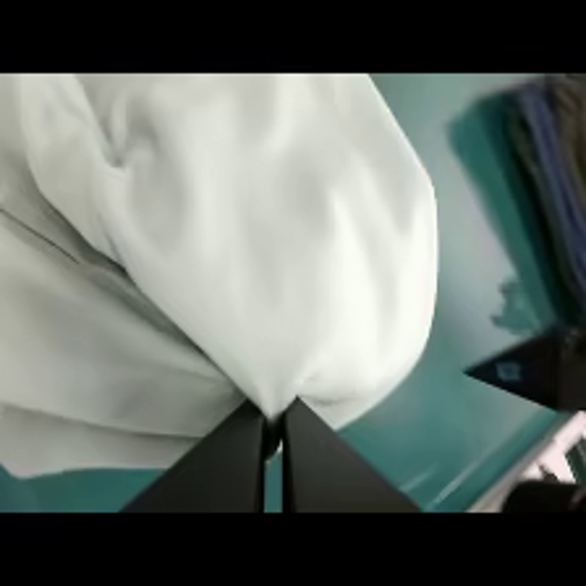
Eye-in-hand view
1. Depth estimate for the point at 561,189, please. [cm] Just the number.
73.6
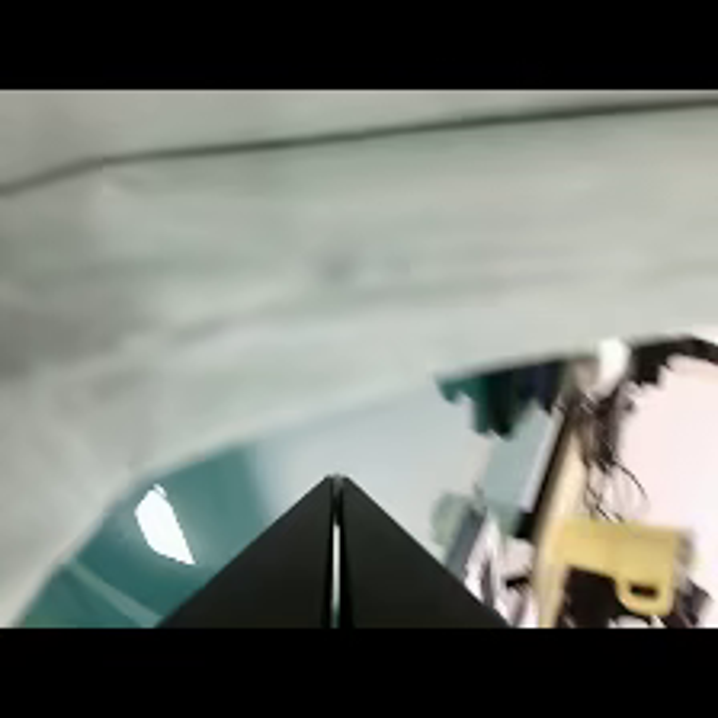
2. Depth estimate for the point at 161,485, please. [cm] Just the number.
27.4
